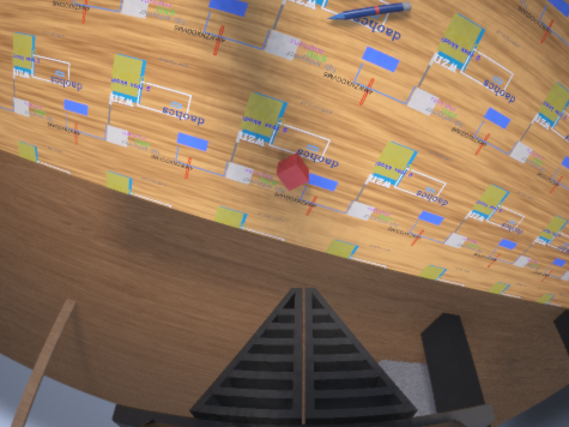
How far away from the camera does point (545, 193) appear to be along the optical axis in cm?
44.3

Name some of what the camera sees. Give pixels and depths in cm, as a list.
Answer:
- pen [373, 11]: 30.6 cm
- cube [292, 172]: 41.6 cm

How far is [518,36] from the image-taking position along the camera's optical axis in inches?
12.04

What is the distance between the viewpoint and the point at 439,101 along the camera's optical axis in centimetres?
37.2

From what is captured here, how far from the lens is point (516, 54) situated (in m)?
0.320

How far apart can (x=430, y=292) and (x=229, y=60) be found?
1701 millimetres

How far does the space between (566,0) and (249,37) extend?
39.6 cm

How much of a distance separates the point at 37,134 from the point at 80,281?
1755 millimetres

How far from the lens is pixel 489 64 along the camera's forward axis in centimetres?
33.4

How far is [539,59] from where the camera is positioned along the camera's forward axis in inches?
12.51

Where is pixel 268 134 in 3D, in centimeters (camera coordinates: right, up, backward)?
(-2.0, 9.7, -41.8)

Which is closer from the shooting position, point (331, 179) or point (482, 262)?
point (331, 179)

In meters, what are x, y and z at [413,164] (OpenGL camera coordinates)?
(0.171, 0.063, -0.431)

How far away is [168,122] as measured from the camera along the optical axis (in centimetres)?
41.3

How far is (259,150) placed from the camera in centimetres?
43.2

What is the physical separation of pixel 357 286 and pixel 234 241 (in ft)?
2.154
